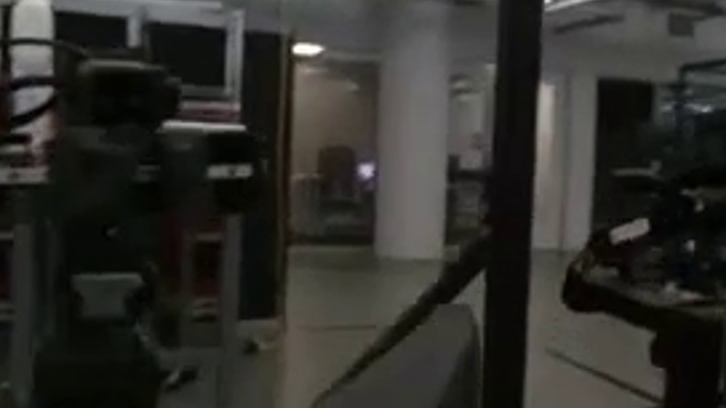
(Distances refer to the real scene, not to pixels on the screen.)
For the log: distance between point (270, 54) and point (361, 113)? About 2.6 ft
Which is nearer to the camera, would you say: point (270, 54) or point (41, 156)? Point (41, 156)
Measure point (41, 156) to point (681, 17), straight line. About 17.2 ft
